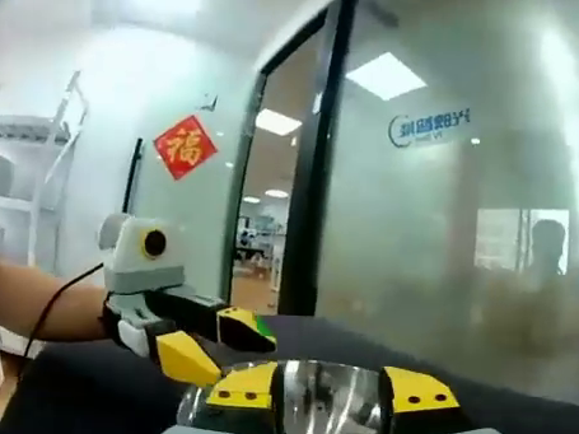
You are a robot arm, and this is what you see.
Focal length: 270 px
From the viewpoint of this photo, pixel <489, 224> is 0.41 m away.
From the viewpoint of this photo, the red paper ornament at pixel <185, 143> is 1.70 m away.
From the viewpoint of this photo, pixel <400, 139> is 0.65 m away.
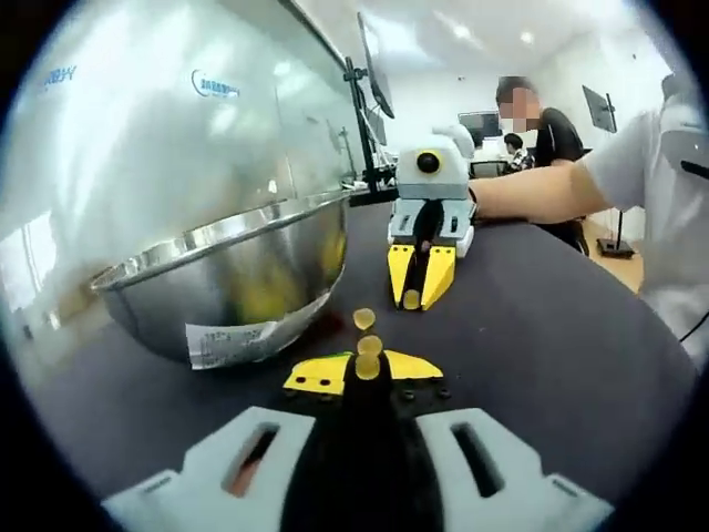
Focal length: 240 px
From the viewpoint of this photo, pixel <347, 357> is 0.11 m away.
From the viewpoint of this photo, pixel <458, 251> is 0.20 m away.
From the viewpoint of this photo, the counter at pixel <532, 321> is 0.13 m away.
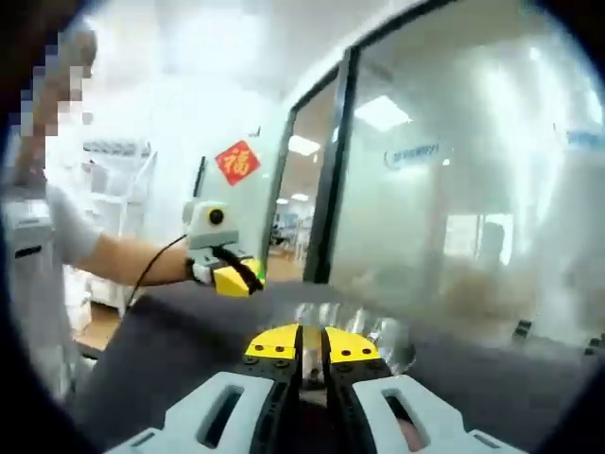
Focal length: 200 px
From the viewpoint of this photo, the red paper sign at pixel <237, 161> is 1.72 m away.
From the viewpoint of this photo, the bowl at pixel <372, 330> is 0.25 m away.
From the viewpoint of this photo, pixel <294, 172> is 1.76 m away.
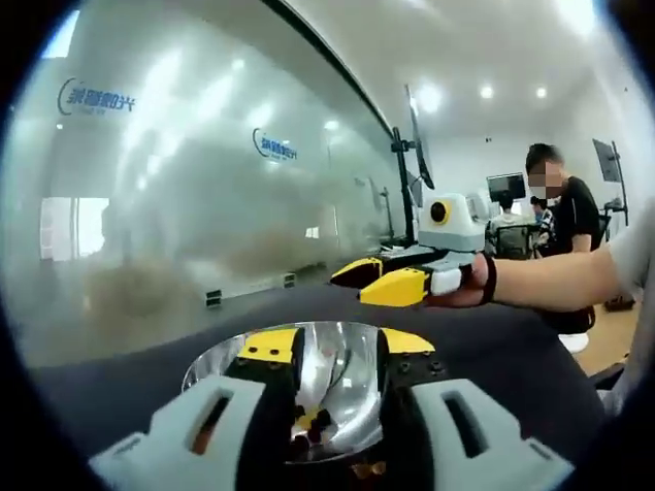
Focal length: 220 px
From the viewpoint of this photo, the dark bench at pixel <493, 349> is 0.24 m away.
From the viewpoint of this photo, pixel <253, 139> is 0.66 m away.
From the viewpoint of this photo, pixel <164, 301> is 0.39 m away.
